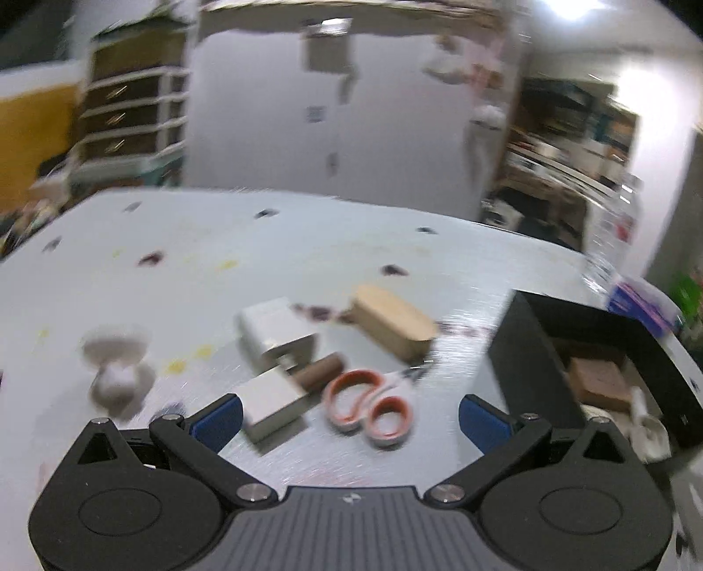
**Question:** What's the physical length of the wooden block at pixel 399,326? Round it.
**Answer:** 8 centimeters

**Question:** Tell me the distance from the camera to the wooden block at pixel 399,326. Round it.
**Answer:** 26 centimeters

